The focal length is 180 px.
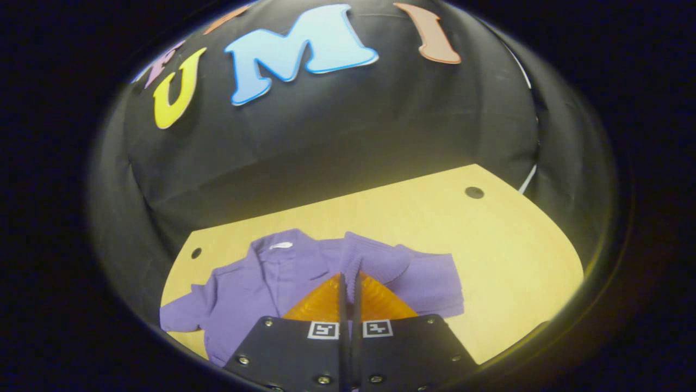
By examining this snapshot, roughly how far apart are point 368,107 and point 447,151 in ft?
0.92

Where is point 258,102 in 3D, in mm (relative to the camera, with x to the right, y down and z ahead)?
(-210, -261, 308)

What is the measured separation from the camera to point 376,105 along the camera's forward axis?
34.6 cm

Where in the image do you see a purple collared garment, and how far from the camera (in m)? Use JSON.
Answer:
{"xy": [244, 288], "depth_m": 0.272}

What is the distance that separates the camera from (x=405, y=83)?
315 mm

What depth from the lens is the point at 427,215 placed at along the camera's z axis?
0.35 metres

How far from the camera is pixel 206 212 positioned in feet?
1.61

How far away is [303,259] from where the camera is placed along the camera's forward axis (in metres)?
0.31

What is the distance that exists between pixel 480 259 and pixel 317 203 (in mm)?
424

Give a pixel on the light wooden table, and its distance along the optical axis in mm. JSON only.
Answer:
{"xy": [489, 245], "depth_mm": 238}

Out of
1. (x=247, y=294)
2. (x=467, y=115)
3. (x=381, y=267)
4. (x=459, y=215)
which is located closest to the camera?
(x=381, y=267)

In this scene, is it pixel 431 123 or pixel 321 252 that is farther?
pixel 431 123

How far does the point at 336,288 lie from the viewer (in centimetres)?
11.4

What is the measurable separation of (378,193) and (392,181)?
66 mm

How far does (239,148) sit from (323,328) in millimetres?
474

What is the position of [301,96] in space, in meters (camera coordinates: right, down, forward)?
(-0.104, -0.261, 0.312)

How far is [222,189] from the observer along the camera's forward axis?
17.54 inches

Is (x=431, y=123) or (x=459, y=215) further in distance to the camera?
(x=431, y=123)

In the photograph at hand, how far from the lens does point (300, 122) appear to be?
1.161 ft
